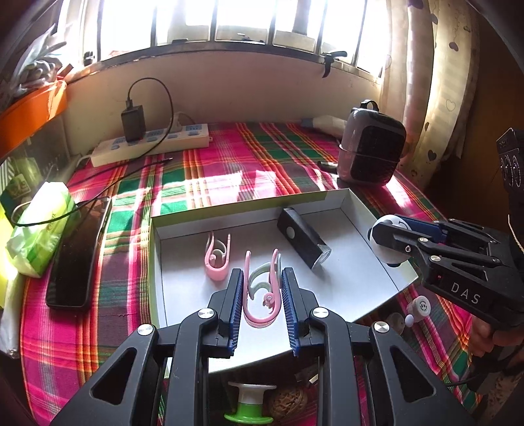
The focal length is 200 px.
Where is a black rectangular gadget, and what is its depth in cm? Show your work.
Position in the image: (303, 241)
Endpoints: (291, 245), (312, 227)
Size in pixels = √((312 − 291)² + (245 − 227)²) = 28 px
Actual size ≈ 2.9 cm
Distance = focal length × actual size / size in pixels = 200 × 2.9 / 28 = 20.7 cm
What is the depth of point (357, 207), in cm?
23.8
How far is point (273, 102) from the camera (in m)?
0.461
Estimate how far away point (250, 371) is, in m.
0.126
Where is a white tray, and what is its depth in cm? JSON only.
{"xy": [370, 282], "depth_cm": 19.1}
